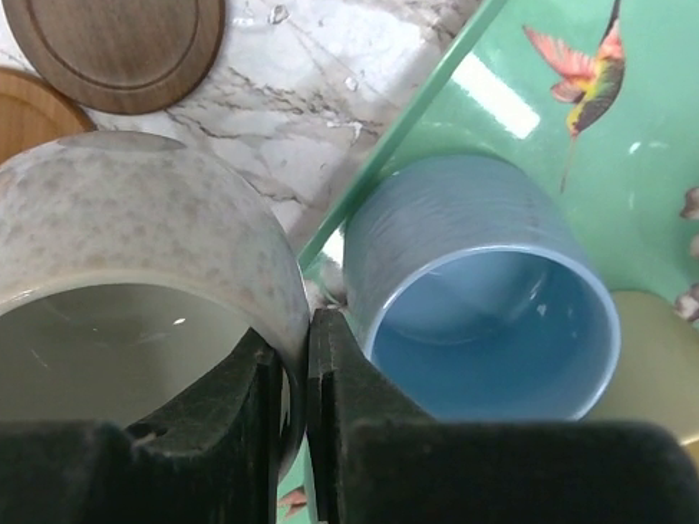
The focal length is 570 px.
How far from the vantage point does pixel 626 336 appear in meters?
0.261

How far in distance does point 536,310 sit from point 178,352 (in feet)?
0.576

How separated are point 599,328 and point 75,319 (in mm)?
176

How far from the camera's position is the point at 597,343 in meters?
0.207

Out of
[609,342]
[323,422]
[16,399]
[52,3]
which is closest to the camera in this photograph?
[323,422]

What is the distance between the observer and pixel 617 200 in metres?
0.268

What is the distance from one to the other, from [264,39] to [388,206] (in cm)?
8.7

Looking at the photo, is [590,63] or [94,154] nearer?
[94,154]

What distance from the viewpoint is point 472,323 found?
0.942ft

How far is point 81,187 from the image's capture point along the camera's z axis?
10.7 centimetres

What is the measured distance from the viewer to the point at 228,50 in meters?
0.236

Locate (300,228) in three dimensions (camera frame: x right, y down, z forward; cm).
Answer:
(-2.4, -1.6, 27.5)

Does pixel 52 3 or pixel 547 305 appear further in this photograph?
pixel 547 305

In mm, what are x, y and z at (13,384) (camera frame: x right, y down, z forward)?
(-88, 32, 143)

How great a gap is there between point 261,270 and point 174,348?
69 mm

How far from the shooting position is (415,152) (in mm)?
255

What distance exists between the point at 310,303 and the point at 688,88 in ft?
0.645

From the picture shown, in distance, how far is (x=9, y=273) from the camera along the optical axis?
0.094m

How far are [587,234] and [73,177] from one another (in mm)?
237

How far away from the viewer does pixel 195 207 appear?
0.373 ft

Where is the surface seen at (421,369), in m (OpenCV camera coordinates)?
(0.033, 0.050, 0.264)

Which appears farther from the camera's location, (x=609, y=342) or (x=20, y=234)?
(x=609, y=342)

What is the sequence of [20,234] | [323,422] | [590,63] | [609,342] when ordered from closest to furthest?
[323,422]
[20,234]
[609,342]
[590,63]
